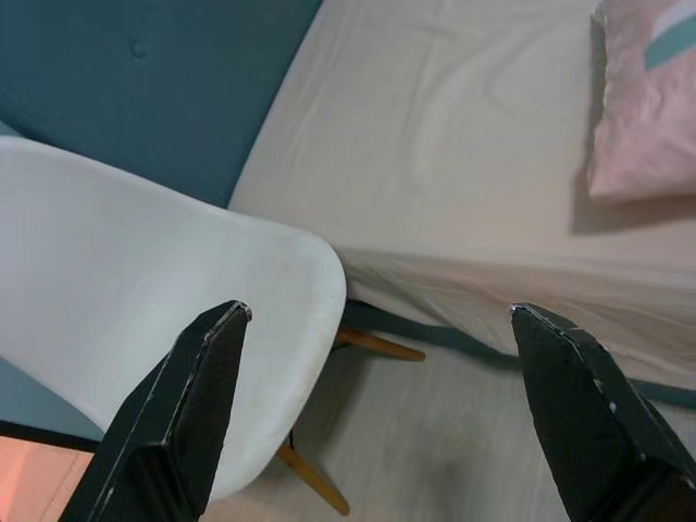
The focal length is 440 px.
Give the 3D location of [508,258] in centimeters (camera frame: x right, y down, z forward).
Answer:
(19.0, -0.1, 53.0)

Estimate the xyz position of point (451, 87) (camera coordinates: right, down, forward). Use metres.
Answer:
(0.163, -0.277, 0.712)

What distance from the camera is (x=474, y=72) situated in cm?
70.1

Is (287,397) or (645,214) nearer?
(645,214)

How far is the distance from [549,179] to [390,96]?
35.2 cm

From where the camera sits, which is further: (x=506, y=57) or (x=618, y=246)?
(x=506, y=57)

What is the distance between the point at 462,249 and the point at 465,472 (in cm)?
47.7

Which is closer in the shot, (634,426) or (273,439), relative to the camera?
(634,426)

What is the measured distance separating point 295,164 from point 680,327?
63.5 centimetres

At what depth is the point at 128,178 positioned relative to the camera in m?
0.663

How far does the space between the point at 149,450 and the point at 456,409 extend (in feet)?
2.876

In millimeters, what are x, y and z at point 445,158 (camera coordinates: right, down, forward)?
(138, -148, 646)

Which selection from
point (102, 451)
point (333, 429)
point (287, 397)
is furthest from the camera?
point (333, 429)

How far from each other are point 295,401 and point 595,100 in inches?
21.15

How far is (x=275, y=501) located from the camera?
948 millimetres

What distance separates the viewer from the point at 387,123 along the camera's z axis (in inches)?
29.54

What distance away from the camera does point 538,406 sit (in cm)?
9.5

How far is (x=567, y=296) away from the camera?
1.685 ft

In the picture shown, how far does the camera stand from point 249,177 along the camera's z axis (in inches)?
34.66

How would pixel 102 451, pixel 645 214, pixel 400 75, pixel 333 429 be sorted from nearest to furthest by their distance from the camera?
1. pixel 102 451
2. pixel 645 214
3. pixel 400 75
4. pixel 333 429

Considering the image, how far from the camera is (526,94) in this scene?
0.624 meters

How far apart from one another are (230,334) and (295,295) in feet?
1.771

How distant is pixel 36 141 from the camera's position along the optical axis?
60.0 centimetres
